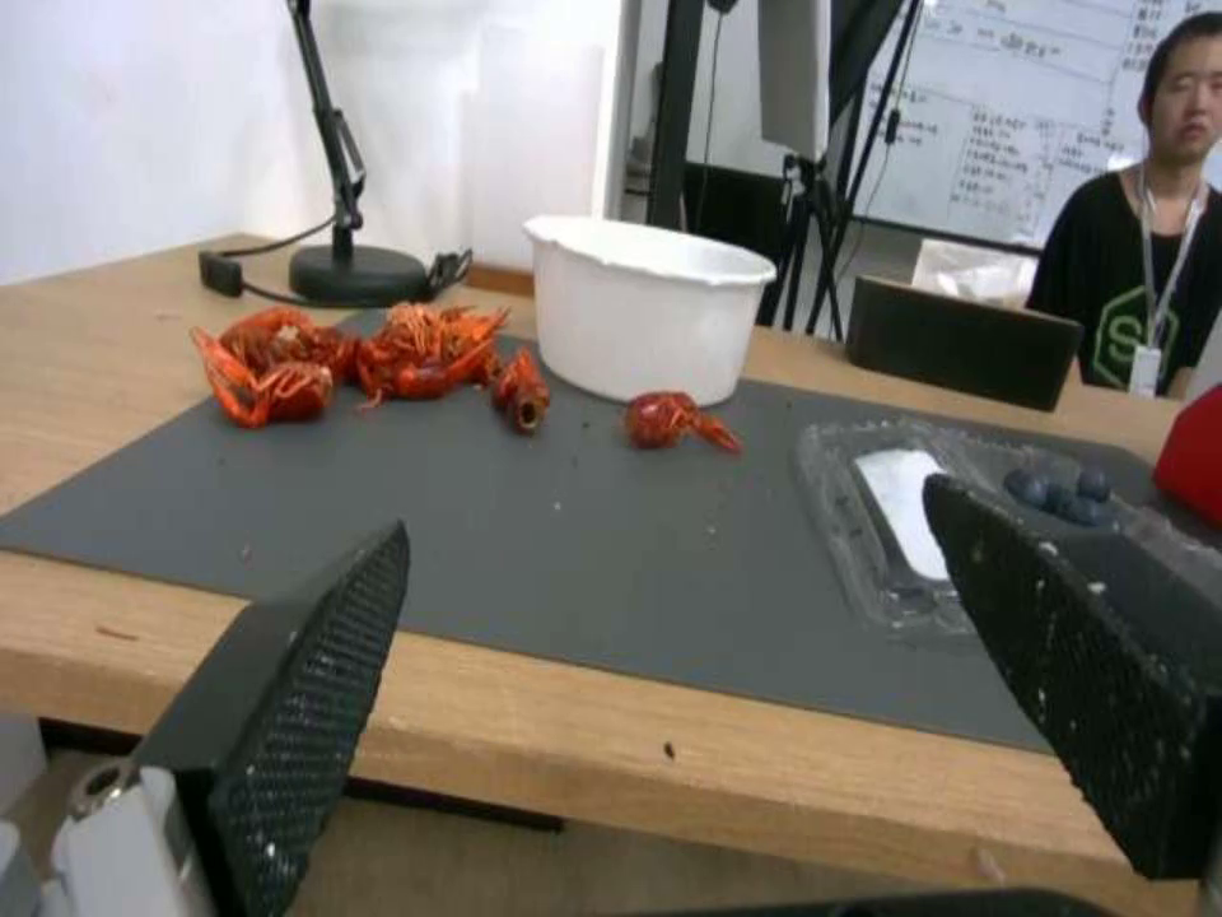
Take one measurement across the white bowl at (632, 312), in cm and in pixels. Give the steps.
Actual size ≈ 18.2 cm
Edge pixels: (535, 295), (749, 334)
Size in pixels = √((749 - 535)² + (334 - 295)²) = 218 px
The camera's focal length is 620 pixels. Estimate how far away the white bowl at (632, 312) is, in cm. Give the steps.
Depth = focal length · actual size / size in pixels = 620 · 18.2 / 218 = 51.8 cm
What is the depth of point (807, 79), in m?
1.227
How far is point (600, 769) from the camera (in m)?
0.225
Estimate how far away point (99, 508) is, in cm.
30.4
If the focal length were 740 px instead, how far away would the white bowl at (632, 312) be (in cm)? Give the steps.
Depth = focal length · actual size / size in pixels = 740 · 18.2 / 218 = 61.8 cm
